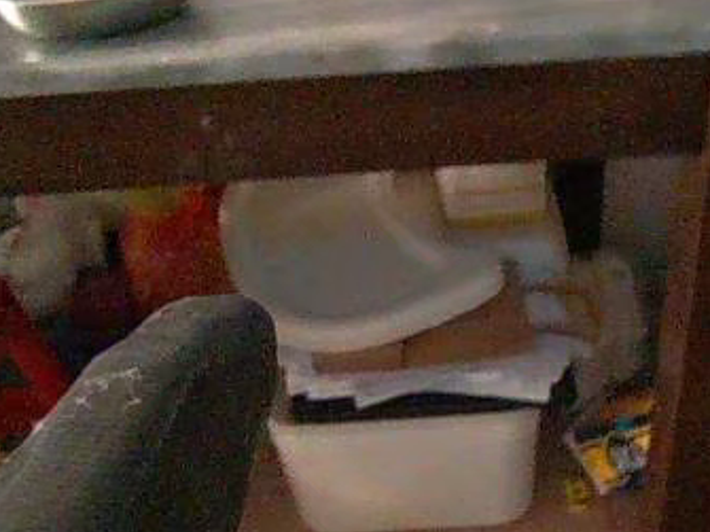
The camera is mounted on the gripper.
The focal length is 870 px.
<question>Which one's nearer, the point at <302, 255> or the point at <81, 153>?</question>
<answer>the point at <81, 153></answer>
<question>How far does the point at <463, 185> sit from the point at <666, 54>?</question>
<answer>63.6 cm</answer>
<question>Along the viewing direction, how far away is the point at <206, 229>?</question>
<answer>113.3 cm</answer>
<question>Depth to the point at <376, 132>, please.</question>
<answer>53.4 cm</answer>
<question>Is the point at <463, 185> in excess of 57 cm from the lens? Return a boolean.</question>
<answer>true</answer>
